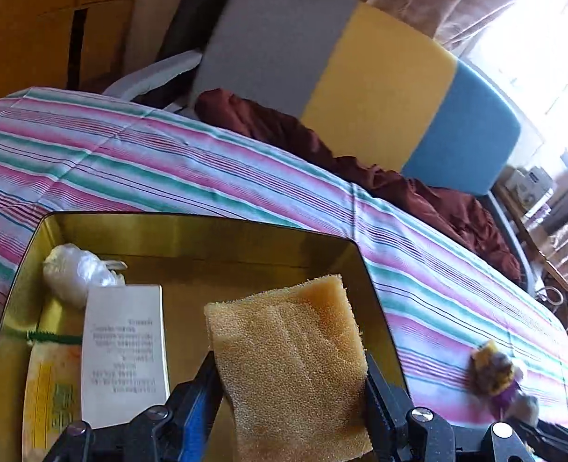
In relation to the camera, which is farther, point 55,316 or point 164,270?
point 164,270

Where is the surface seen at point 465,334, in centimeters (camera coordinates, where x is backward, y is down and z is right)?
(-31.8, 13.1, 25.2)

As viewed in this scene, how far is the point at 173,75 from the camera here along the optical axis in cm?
66.3

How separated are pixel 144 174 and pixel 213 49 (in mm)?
710

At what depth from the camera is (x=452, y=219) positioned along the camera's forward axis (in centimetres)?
58.4

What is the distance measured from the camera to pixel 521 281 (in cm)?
63.8

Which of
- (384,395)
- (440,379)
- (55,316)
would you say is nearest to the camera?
(384,395)

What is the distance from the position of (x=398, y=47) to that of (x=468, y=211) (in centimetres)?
55.1

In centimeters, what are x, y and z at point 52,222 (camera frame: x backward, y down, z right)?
(-17.5, -1.6, -18.3)

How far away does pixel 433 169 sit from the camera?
0.90m

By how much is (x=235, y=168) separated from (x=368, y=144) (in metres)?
0.66

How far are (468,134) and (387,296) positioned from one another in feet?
2.79

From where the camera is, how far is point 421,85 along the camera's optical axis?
2.514 feet

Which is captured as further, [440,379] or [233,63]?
[233,63]

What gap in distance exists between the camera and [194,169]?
337mm

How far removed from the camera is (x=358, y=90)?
80.5 cm

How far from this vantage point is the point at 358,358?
9.3 centimetres

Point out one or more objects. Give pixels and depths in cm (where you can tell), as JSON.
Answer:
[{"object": "tan sponge", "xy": [290, 371], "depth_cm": 9.0}, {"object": "crumpled white bag", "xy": [76, 272], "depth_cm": 16.5}, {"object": "yellow packet", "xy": [48, 403]}, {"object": "open gold-lined box", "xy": [206, 230], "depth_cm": 22.7}, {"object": "dark red cloth", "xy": [336, 160], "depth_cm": 48.7}, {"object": "white carton", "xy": [122, 353], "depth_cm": 12.7}]
